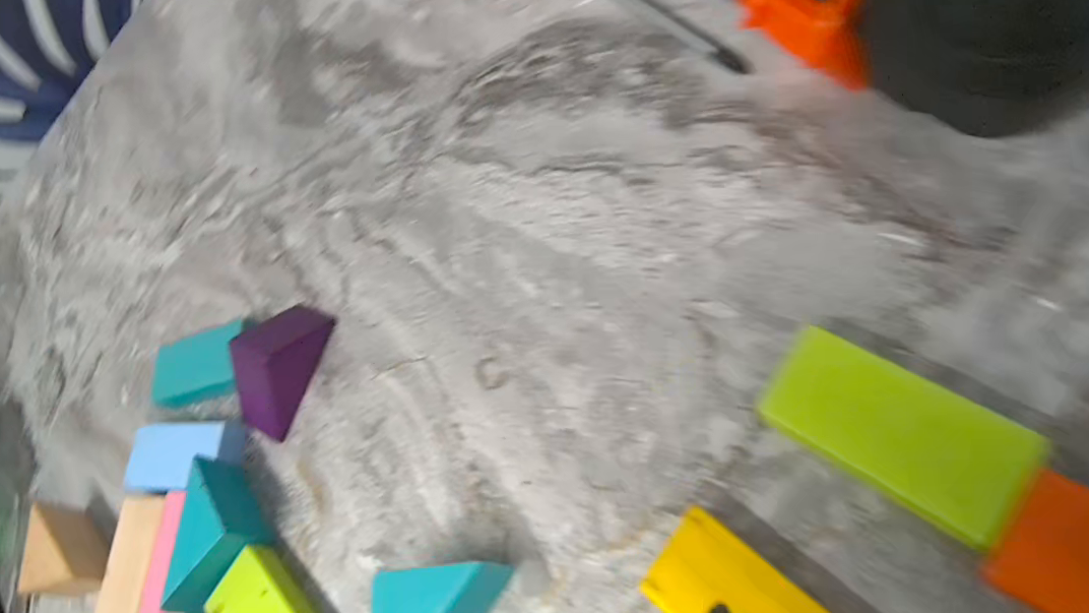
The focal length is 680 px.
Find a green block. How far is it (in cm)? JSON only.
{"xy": [907, 435], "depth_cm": 18.2}
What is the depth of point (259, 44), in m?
0.440
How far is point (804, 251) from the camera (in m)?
0.228
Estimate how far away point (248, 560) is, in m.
0.270
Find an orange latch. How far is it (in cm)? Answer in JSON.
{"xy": [806, 7], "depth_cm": 21.5}
